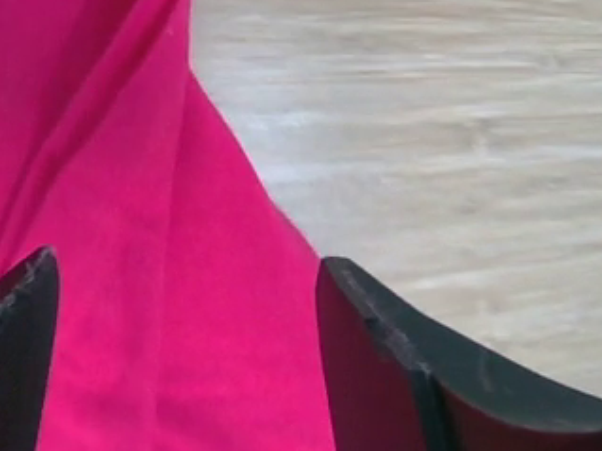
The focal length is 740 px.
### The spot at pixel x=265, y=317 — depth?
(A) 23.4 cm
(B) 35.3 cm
(A)

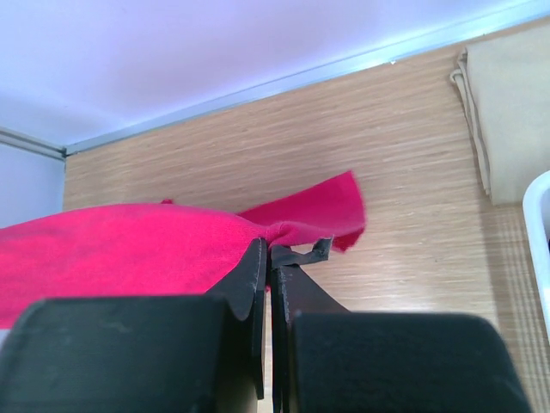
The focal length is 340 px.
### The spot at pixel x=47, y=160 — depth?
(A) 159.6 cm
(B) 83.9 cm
(B)

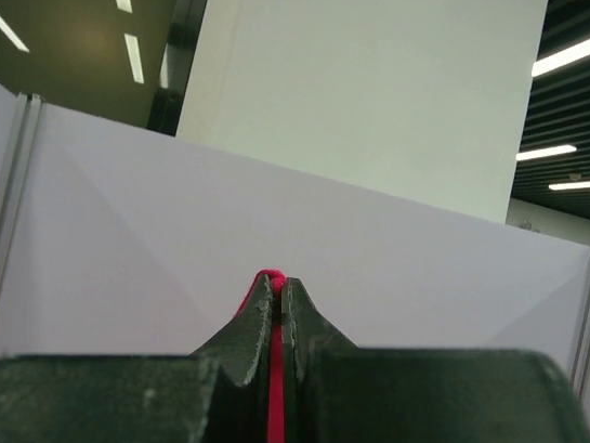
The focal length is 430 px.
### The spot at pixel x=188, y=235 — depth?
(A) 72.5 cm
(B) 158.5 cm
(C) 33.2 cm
(A)

